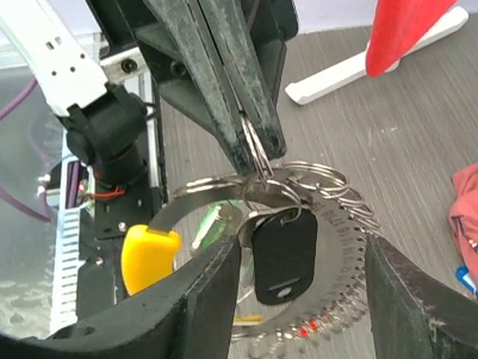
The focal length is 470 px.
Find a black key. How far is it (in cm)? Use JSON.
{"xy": [284, 243], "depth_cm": 14.7}
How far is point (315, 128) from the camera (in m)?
0.689
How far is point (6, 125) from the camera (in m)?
0.672
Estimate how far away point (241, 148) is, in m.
0.124
